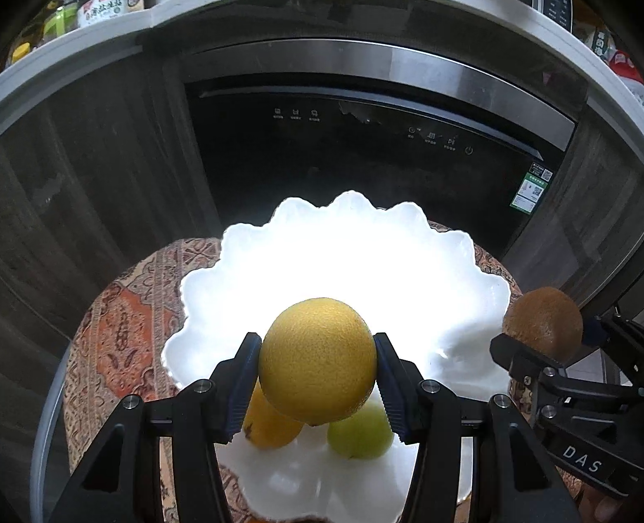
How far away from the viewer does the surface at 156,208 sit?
Its depth is about 0.395 m.
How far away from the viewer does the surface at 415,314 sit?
Its depth is about 0.232 m.
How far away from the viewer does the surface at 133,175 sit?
Its depth is about 0.317 m.
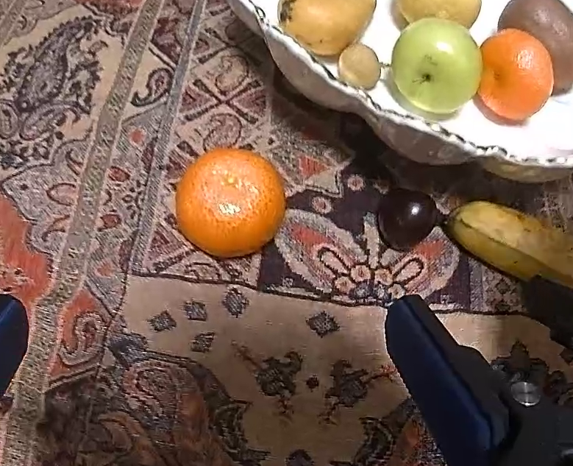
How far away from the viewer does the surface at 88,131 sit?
Its depth is about 0.215 m.
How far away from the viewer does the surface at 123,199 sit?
Its depth is about 0.203 m.
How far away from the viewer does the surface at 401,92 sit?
Its depth is about 0.217 m.
